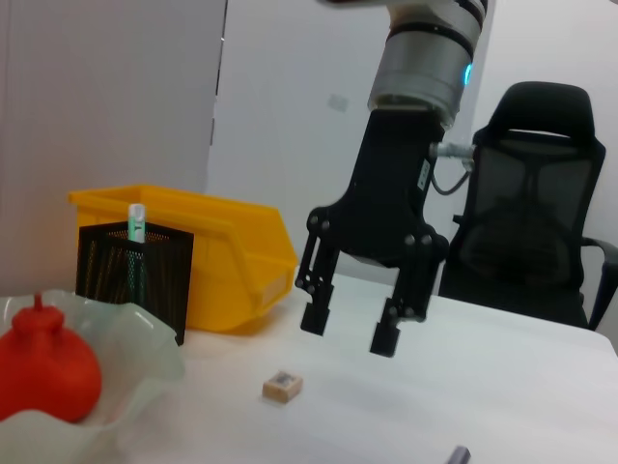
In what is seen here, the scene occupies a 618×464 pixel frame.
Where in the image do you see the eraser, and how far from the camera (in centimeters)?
(282, 386), 47.3 centimeters

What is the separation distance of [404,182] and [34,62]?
417mm

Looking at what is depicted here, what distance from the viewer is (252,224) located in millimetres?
687

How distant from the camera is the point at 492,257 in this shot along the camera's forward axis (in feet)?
7.404

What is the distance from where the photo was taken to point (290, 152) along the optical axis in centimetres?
92.1

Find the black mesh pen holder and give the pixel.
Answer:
[135, 275]

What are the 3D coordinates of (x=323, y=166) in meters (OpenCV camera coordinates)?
(0.032, -0.105, 0.913)

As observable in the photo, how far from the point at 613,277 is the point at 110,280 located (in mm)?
1720

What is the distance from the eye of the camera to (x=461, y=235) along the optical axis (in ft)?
7.570

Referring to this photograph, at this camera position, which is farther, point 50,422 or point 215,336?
point 215,336

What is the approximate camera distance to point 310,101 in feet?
2.945

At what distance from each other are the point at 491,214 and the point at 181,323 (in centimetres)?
192.5

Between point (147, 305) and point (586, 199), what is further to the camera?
point (586, 199)

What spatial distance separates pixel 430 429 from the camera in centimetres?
46.3

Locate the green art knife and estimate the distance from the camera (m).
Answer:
(136,220), 0.533 m

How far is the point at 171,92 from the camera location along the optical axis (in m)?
0.818

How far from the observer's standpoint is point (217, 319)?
1.931 feet

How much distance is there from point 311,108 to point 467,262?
1.550m

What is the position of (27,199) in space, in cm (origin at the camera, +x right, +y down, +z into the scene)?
(-29.1, -3.7, 62.8)

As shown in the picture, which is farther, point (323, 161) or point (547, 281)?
point (547, 281)
